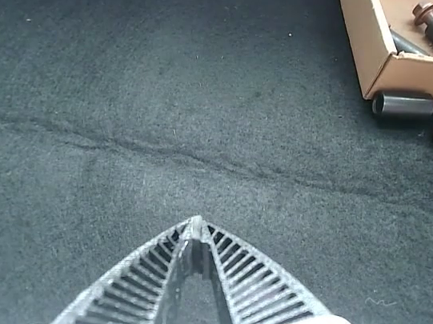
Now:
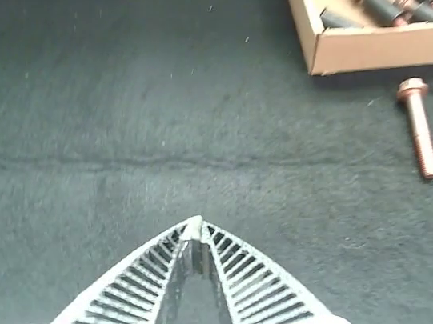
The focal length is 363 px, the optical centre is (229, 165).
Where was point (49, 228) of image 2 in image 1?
[13, 206]
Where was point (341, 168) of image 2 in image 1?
[378, 204]
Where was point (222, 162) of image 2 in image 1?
[240, 169]
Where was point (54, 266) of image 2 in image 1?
[9, 256]
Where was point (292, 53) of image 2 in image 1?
[338, 60]
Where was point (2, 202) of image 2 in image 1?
out of view
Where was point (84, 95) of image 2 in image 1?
[90, 56]
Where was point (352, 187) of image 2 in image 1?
[388, 229]
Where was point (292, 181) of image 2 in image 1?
[319, 207]
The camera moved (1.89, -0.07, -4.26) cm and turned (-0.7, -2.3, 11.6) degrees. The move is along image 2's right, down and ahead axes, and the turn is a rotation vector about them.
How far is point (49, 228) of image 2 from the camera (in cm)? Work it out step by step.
In image 1: (13, 206)
Lens distortion: small
Without the rotation = (13, 206) rotated by (0.7, 2.3, -11.6) degrees = (44, 241)
Shift in y = 241 - 228 = 13 px
Pixels from centre = 241 - 165 = 76 px
Depth = (focal length · move down - pixels from centre · move ahead) / shift = (363 · (-0.07) - 76 · (-4.26)) / 13 = (-25.41 - (-323.76)) / 13 = 298.35 / 13 = 23.0 cm
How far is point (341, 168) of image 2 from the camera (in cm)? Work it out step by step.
In image 1: (378, 204)
Lens distortion: small
Without the rotation = (378, 204) rotated by (0.7, 2.3, -11.6) degrees = (400, 167)
Shift in x = 400 - 341 = 59 px
Pixels from centre = 400 - 229 = 171 px
Depth = (focal length · move right - pixels from centre · move ahead) / shift = (363 · 1.89 - 171 · (-4.26)) / 59 = (686.07 - (-728.46)) / 59 = 1414.53 / 59 = 24.0 cm
